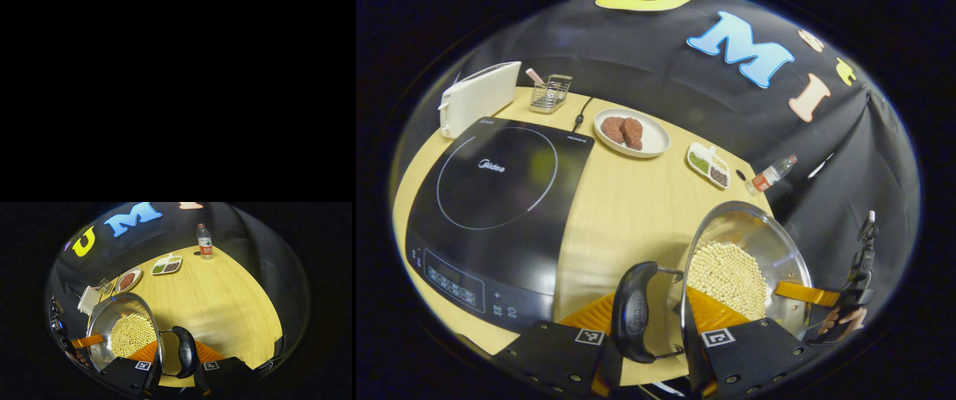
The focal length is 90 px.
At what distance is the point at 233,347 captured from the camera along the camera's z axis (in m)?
0.167

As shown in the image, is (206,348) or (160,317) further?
(160,317)

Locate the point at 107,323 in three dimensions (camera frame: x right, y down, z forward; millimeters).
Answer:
(-217, 72, 209)

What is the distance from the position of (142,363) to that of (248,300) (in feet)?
1.027

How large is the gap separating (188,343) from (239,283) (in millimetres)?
302

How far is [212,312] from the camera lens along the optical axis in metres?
0.240

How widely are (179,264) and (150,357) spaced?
1.375 ft

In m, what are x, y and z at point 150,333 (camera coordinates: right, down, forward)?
(-0.057, 0.075, 0.177)

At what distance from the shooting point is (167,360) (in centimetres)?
20.2

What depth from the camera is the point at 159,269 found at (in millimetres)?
434

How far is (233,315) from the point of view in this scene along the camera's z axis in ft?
0.693

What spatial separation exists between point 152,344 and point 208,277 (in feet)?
1.037

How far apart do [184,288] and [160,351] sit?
0.270m

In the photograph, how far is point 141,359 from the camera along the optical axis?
7.4 centimetres

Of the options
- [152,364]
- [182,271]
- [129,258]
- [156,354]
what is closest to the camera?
[152,364]

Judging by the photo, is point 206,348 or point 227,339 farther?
point 227,339

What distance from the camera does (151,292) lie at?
1.226 feet

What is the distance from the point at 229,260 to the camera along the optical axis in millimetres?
326

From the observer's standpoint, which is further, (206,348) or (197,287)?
(197,287)

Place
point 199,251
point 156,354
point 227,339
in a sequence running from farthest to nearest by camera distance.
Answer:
point 199,251 > point 227,339 > point 156,354

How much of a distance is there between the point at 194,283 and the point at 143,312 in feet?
0.725

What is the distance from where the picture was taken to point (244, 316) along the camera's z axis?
0.198 m

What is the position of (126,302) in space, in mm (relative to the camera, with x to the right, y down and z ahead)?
(-122, -1, 193)
